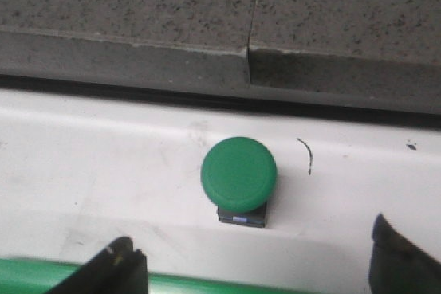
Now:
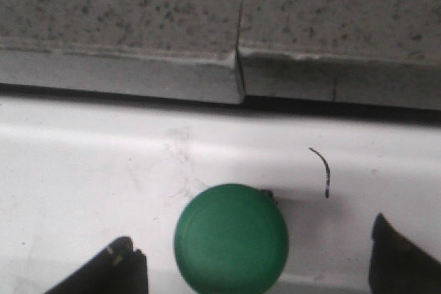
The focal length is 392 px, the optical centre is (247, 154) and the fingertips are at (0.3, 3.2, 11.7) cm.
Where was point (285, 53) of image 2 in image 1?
[277, 49]
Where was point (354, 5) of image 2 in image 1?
[320, 22]
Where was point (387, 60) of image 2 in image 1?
[339, 54]
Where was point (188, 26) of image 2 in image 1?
[218, 32]
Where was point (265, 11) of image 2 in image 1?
[266, 24]
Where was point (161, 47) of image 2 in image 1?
[201, 43]
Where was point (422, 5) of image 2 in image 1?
[362, 24]
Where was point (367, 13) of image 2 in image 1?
[328, 27]
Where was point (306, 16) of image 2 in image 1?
[291, 27]
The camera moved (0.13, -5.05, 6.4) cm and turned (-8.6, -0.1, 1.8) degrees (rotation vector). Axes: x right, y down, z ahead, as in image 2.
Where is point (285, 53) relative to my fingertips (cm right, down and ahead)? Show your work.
In image 1: (277, 49)
Lens distortion: small
With the camera's turn undone = (277, 49) rotated by (8.6, 0.1, -1.8) degrees = (275, -18)
Shift in y = -18 - 53 = -71 px
Pixels from centre = -18 - 154 = -172 px
Depth = (focal length × move down - pixels from centre × move ahead) / shift = (392 × (-5.05) - (-172) × 6.4) / (-71) = (-1979.6 - (-1100.8)) / (-71) = -878.8 / (-71) = 12.4 cm
Right of the camera = (x - centre x) × depth / focal length = (285 - 247) × 12.4 / 392 = 1.2 cm
Down from the camera = (y - centre y) × depth / focal length = (53 - 154) × 12.4 / 392 = -3.2 cm
Offset = (right, down, depth) - fingertips = (1.2, -3.2, 12.4) - (0.3, 3.2, 11.7) = (0.9, -6.4, 0.7) cm
Between the fingers? no
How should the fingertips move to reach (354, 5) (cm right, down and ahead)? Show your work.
In image 1: (320, 22)
Lens distortion: small
With the camera's turn undone = (320, 22) rotated by (8.6, 0.1, -1.8) degrees = (320, -50)
Shift in y = -50 - 5 = -55 px
Pixels from centre = -50 - 154 = -204 px
Depth = (focal length × move down - pixels from centre × move ahead) / shift = (392 × (-5.05) - (-204) × 6.4) / (-55) = (-1979.6 - (-1305.6)) / (-55) = -674 / (-55) = 12.3 cm
Right of the camera = (x - centre x) × depth / focal length = (354 - 247) × 12.3 / 392 = 3.4 cm
Down from the camera = (y - centre y) × depth / focal length = (5 - 154) × 12.3 / 392 = -4.7 cm
Offset = (right, down, depth) - fingertips = (3.4, -4.7, 12.3) - (0.3, 3.2, 11.7) = (3.1, -7.9, 0.6) cm
Between the fingers? no
